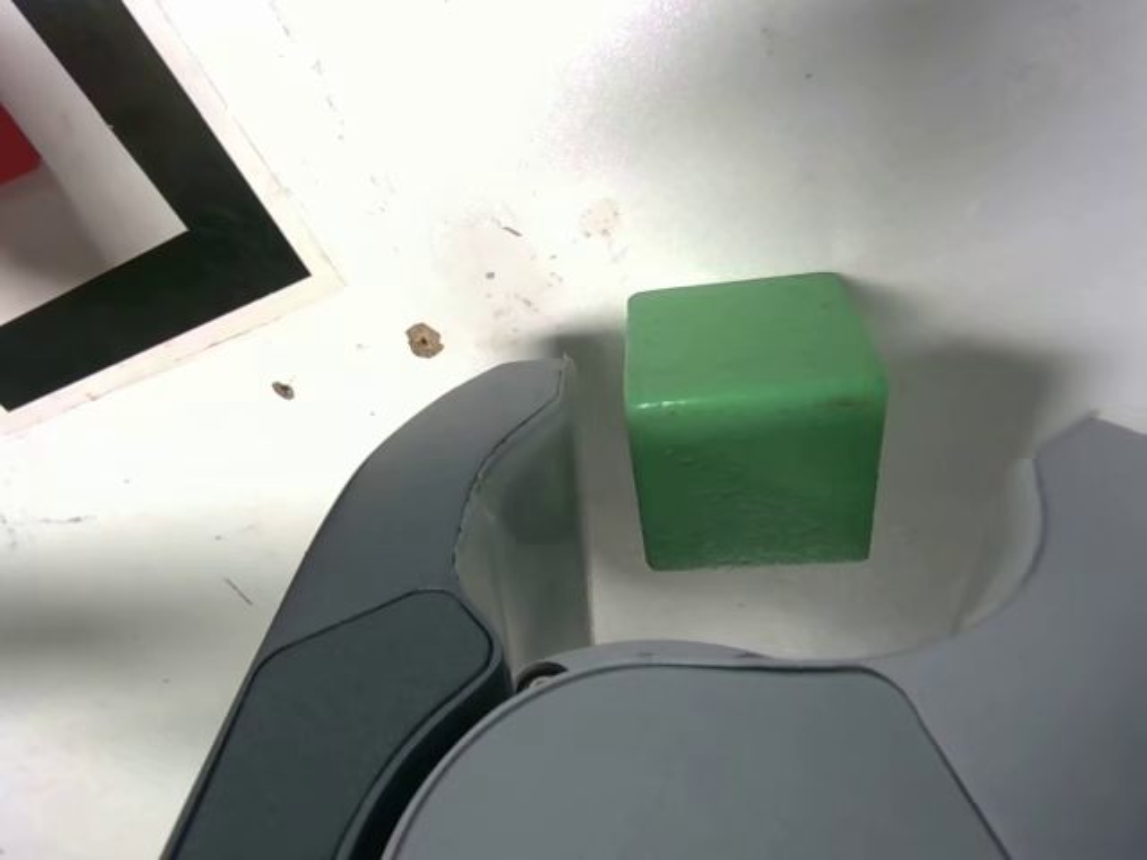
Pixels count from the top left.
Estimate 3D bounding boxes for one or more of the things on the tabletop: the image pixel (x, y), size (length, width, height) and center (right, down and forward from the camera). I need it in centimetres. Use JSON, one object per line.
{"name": "green cube", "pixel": [755, 407], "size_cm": [3.8, 3.2, 4.7], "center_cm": [3.1, -0.4, 12.9]}

